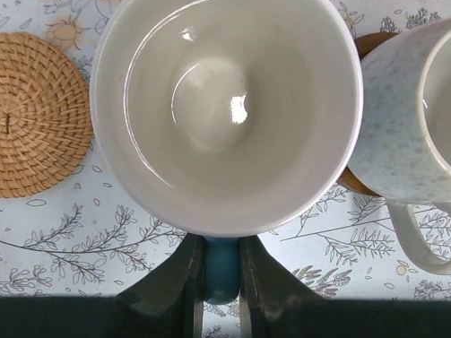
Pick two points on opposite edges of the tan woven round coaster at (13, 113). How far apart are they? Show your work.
Physical size ≈ 9.6 cm
Edges: (17, 33), (17, 196)
Size in pixels = 196 - 33 = 163 px
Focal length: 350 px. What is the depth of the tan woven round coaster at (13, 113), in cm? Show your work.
Distance from the camera = focal length · physical size / size in pixels = 350 · 9.6 / 163 = 20.6 cm
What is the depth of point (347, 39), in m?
0.106
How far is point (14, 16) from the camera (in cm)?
20.8
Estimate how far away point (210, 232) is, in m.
0.111
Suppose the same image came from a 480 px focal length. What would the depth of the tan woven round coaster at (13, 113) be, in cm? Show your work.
Distance from the camera = focal length · physical size / size in pixels = 480 · 9.6 / 163 = 28.3 cm
